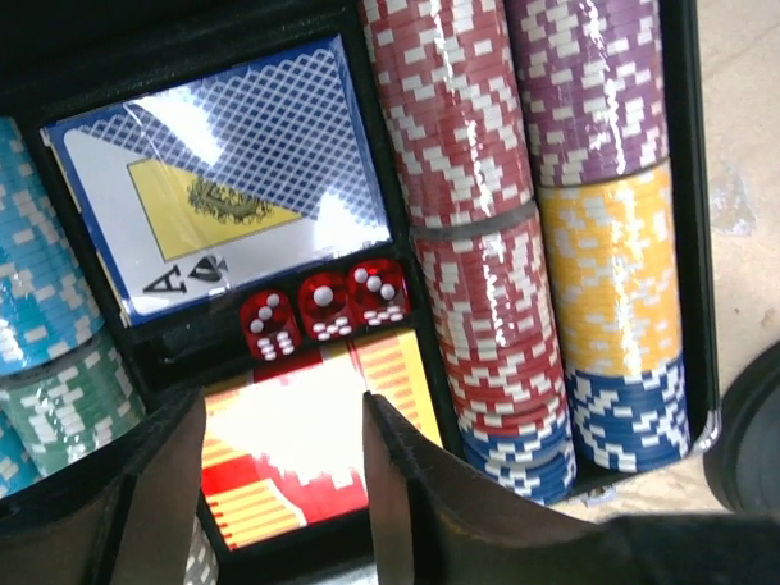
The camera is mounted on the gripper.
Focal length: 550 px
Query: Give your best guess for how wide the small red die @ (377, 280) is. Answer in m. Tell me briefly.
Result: From the image, the width of the small red die @ (377, 280) is estimated at 0.018m.
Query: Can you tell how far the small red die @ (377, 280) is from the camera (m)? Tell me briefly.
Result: Seen from the camera, the small red die @ (377, 280) lies at a depth of 0.180m.
